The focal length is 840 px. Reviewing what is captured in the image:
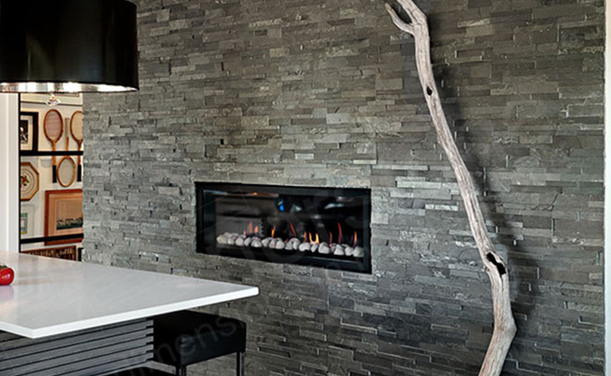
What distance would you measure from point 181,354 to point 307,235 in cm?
125

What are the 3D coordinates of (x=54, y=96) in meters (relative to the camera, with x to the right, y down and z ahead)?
(-0.99, -0.36, 3.20)

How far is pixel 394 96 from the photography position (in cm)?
376

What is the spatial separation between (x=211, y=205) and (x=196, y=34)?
954mm

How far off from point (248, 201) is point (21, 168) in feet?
9.68

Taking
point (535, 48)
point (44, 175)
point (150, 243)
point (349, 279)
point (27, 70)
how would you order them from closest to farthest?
point (27, 70) → point (535, 48) → point (349, 279) → point (150, 243) → point (44, 175)

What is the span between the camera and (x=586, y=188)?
325cm

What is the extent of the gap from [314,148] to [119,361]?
155 cm

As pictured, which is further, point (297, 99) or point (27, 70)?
point (297, 99)

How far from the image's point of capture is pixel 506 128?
3431 mm

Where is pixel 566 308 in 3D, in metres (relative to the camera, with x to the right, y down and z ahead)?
(0.99, 0.46, 3.33)

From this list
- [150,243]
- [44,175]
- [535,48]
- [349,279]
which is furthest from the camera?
[44,175]

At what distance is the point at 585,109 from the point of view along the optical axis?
323 cm

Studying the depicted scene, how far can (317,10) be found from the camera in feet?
13.1

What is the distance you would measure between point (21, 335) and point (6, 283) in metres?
0.79

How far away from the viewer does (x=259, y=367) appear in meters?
4.36

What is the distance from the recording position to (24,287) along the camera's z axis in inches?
118

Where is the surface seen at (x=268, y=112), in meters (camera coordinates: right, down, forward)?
(-0.19, -0.38, 4.24)

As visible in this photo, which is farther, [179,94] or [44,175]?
[44,175]

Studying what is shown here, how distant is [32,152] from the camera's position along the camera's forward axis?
6.64 metres

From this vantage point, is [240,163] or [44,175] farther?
[44,175]

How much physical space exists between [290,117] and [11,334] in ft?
6.42

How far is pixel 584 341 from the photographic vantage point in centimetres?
329
